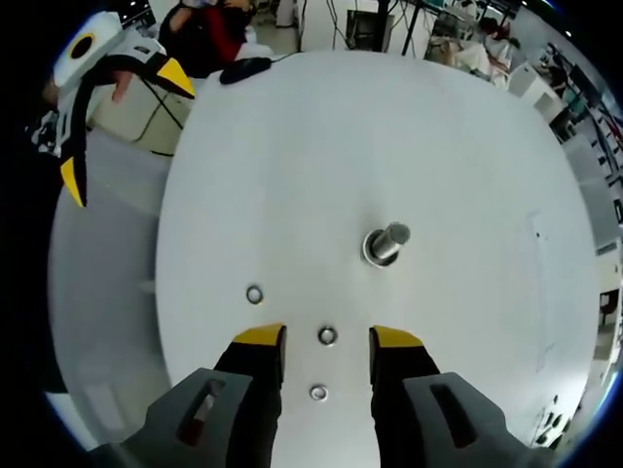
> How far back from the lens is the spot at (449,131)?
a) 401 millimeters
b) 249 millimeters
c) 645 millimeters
b
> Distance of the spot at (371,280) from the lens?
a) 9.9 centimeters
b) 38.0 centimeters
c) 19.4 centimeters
c
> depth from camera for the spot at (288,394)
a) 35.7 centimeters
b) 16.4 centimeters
b
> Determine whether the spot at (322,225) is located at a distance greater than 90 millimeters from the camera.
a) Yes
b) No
a
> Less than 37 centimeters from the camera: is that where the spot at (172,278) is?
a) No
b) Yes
b
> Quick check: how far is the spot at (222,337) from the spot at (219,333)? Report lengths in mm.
5 millimeters
